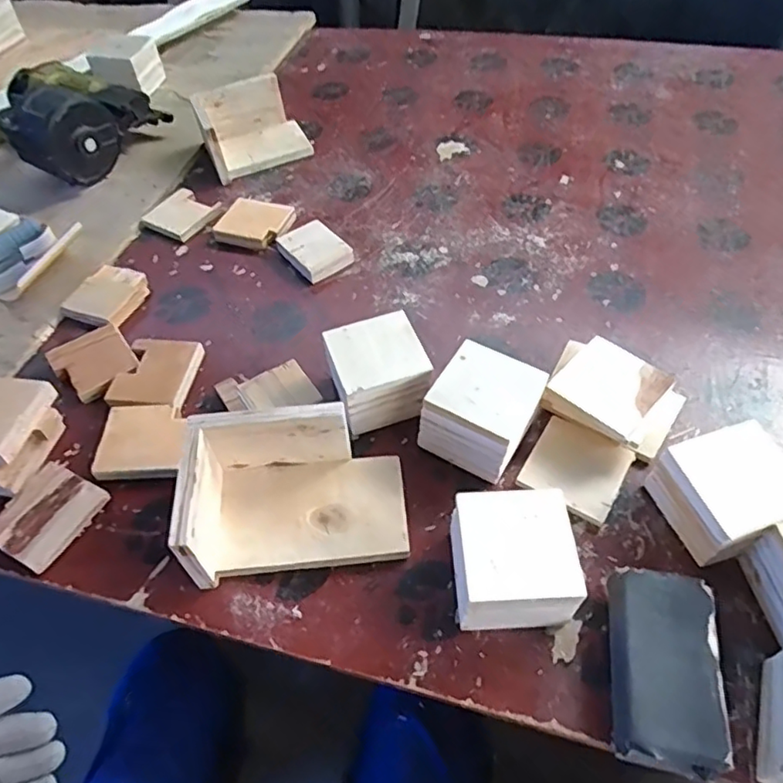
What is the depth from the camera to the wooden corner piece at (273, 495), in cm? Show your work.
Edge pixels: (174, 495), (405, 496)
Physical span across the view ≈ 21.0 cm
Span in pixels = √((405 − 174)² + (496 − 495)²) = 231 px
Focal length ≈ 600 px
Distance = focal length × physical span / span in pixels = 600 × 21.0 / 231 = 54.5 cm
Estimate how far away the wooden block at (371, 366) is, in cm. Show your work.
Edge pixels: (362, 320), (397, 423)
Physical span across the view ≈ 11.5 cm
Span in pixels = √((397 − 362)² + (423 − 320)²) = 109 px
Distance = focal length × physical span / span in pixels = 600 × 11.5 / 109 = 63.3 cm
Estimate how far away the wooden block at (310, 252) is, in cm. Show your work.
Edge pixels: (294, 229), (337, 272)
Physical span across the view ≈ 8.3 cm
Span in pixels = √((337 − 294)² + (272 − 229)²) = 61 px
Distance = focal length × physical span / span in pixels = 600 × 8.3 / 61 = 81.6 cm
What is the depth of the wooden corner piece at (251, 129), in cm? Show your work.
Edge pixels: (207, 150), (295, 120)
Physical span across the view ≈ 14.5 cm
Span in pixels = √((295 − 207)² + (150 − 120)²) = 93 px
Distance = focal length × physical span / span in pixels = 600 × 14.5 / 93 = 93.5 cm
